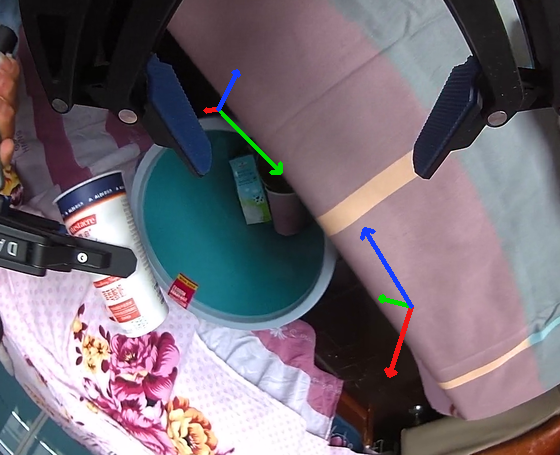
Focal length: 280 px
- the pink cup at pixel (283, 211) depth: 18 inches
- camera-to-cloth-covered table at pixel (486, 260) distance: 6 inches
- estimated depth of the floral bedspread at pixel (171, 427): 11 inches
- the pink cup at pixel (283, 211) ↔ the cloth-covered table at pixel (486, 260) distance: 13 inches
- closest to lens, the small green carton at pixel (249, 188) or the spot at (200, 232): the spot at (200, 232)
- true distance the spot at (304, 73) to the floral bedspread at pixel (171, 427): 16 inches
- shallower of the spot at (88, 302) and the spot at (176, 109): the spot at (176, 109)
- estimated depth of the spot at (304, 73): 6 inches
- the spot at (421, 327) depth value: 7 inches
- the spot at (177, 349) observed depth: 13 inches
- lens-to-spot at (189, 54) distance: 6 inches
